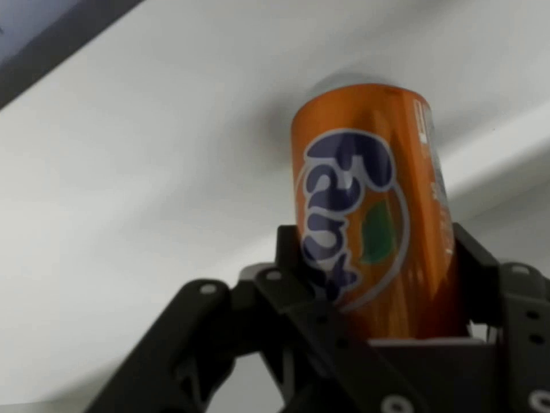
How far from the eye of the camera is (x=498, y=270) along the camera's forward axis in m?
0.122

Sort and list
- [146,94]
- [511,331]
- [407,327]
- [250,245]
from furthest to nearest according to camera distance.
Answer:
[250,245]
[146,94]
[407,327]
[511,331]

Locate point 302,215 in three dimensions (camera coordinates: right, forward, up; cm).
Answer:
(1.0, 14.7, -0.3)

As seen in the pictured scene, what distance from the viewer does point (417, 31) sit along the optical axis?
0.160 meters

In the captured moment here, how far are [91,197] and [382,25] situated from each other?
0.138 m

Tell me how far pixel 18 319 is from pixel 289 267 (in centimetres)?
21.0

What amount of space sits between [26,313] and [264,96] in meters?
0.200

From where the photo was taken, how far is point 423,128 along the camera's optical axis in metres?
0.148

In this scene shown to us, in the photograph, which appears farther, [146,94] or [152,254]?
[152,254]

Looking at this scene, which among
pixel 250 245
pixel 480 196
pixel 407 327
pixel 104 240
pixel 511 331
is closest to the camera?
pixel 511 331

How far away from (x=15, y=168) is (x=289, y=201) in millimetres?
132

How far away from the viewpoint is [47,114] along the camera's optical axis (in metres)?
0.142

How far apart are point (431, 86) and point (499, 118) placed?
7.4 cm

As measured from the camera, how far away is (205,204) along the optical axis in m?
0.216

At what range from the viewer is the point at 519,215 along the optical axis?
0.360 metres

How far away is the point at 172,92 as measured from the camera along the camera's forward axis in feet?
0.490

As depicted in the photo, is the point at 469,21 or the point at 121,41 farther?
the point at 469,21

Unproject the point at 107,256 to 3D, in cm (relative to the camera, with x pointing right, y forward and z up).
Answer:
(-8.9, 22.9, -2.7)

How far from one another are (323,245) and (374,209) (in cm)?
2.0

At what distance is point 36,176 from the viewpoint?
0.535 feet

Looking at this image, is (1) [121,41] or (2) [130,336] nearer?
(1) [121,41]

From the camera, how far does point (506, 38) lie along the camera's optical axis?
18.0 centimetres

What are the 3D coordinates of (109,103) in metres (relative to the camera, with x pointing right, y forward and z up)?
(-0.056, 0.145, 0.035)
